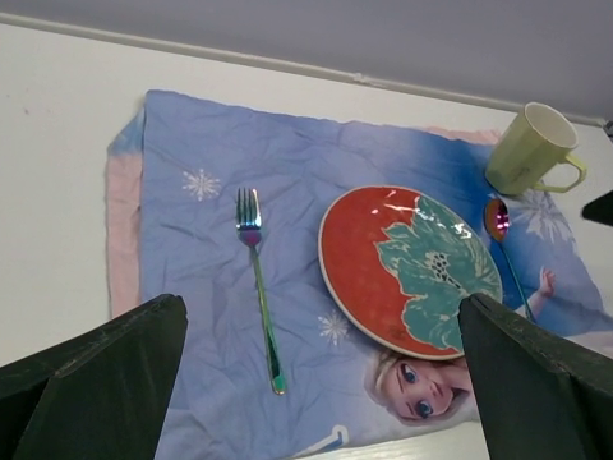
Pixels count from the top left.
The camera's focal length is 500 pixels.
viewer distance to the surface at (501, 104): 83 cm
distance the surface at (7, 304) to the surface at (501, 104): 76 cm
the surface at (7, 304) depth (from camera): 40 cm
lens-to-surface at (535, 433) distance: 9 cm
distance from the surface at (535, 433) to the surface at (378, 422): 36 cm
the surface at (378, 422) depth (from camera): 42 cm
